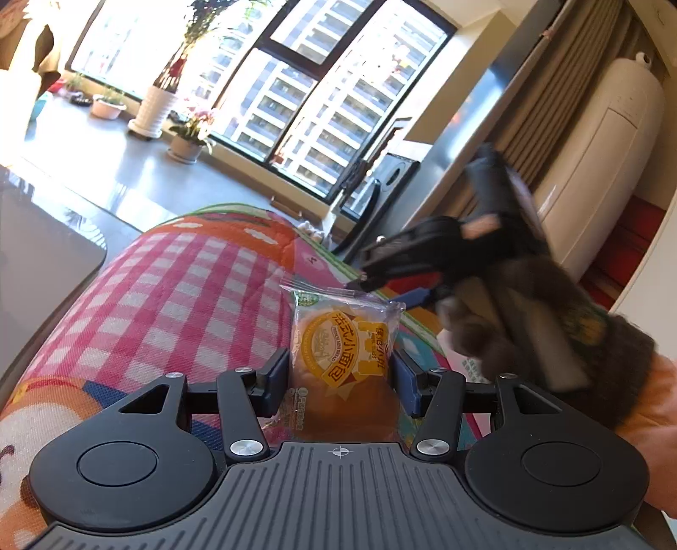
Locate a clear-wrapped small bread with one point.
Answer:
(343, 356)

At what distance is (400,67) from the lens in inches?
95.36

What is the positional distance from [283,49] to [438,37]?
4.789 feet

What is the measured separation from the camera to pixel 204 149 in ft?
7.787

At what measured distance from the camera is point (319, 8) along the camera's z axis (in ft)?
6.765

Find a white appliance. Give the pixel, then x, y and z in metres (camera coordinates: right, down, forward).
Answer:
(601, 161), at (0.881, -0.405, 0.758)

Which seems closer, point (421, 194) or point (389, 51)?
point (421, 194)

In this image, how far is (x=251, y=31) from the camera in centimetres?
211.3

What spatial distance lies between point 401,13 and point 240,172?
2143 millimetres

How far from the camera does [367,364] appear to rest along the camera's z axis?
0.412 feet

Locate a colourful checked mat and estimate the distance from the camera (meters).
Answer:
[169, 304], 0.179 meters

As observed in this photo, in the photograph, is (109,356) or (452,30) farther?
(452,30)

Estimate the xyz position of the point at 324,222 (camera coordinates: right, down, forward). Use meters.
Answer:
(-0.142, -0.483, 2.638)

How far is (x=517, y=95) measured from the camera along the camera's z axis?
0.921m

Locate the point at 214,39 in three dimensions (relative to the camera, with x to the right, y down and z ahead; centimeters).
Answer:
(-111.3, -211.3, 203.7)

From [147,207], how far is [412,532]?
1.696 m

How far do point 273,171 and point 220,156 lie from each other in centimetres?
50.5

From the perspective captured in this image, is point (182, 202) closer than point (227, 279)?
No

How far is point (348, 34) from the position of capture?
220.9cm

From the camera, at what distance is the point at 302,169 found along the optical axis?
2827 millimetres
